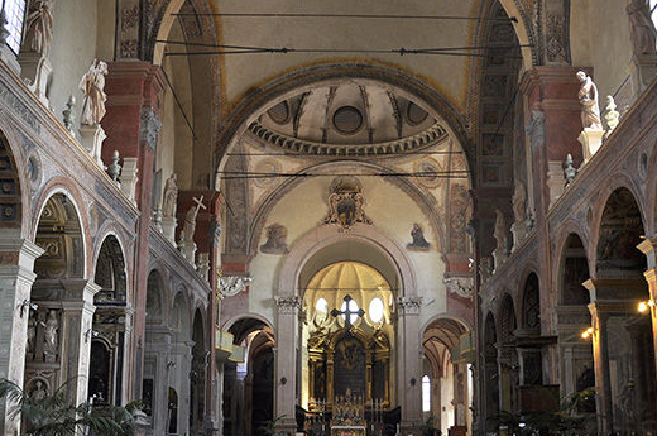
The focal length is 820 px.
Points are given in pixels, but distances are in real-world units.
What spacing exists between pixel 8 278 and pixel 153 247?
818cm

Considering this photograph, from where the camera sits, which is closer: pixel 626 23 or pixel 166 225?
pixel 626 23

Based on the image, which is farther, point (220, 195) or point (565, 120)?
point (220, 195)

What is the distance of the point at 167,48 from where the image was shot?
24.4 meters

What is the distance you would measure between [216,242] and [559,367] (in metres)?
15.0

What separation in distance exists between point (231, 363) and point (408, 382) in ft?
31.5

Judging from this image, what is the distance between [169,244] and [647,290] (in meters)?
12.9

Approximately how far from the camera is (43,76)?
14320mm

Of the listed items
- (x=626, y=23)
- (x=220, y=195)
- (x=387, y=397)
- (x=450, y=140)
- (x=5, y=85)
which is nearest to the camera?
(x=5, y=85)

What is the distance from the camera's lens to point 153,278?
72.9 ft

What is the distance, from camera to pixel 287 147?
35.9 m

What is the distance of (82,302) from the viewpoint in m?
15.9

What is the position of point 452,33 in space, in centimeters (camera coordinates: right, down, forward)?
(389, -576, 2565)

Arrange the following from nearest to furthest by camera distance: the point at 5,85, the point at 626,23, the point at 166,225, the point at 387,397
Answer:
the point at 5,85 < the point at 626,23 < the point at 166,225 < the point at 387,397

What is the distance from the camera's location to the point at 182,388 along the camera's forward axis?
81.1ft

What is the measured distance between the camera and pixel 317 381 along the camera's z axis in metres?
43.6

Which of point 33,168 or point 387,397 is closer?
point 33,168

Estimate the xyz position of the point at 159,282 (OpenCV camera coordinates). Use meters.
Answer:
(-4.62, 1.77, 22.49)

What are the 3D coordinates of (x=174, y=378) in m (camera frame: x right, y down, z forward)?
(-4.57, 4.78, 24.35)

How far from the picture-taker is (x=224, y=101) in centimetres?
2771

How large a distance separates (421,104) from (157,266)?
1149 cm

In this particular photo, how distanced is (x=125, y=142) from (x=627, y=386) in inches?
478

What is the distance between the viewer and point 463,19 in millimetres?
24787
